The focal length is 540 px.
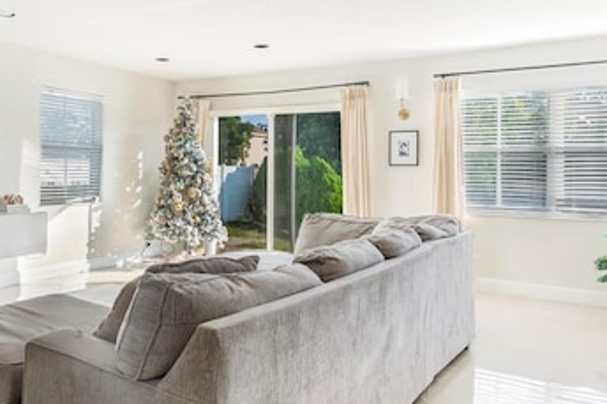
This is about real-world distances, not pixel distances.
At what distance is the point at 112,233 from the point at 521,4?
192 inches

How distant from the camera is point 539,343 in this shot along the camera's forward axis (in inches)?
173

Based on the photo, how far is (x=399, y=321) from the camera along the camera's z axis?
2.68m

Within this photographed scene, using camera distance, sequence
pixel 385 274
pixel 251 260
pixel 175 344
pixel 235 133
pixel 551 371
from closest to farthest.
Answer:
1. pixel 175 344
2. pixel 251 260
3. pixel 385 274
4. pixel 551 371
5. pixel 235 133

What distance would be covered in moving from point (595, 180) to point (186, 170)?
423 cm

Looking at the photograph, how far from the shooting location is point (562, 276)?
5803 mm

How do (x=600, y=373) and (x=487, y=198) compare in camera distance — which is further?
(x=487, y=198)

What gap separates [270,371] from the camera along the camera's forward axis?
1650 mm

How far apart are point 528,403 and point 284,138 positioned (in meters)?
4.40

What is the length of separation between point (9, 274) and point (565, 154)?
564 centimetres

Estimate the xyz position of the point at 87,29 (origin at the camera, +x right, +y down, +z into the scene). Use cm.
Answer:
(-190, -153, 445)

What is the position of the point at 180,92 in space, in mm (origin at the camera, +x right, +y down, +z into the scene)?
(-1746, -1553, 7426)

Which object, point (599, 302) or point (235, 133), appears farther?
point (235, 133)

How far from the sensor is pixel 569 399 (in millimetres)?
3379

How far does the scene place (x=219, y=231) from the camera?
22.4 ft

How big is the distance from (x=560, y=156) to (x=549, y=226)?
0.69 metres

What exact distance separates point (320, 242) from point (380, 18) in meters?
1.87

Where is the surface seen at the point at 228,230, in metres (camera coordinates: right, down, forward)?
(-1.06, 0.38, 7.46)

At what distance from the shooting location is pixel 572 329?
4.82 metres

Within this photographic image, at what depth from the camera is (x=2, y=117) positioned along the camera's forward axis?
16.1ft

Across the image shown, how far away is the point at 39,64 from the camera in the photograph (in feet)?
17.3

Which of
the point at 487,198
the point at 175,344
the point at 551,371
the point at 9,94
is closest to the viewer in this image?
the point at 175,344
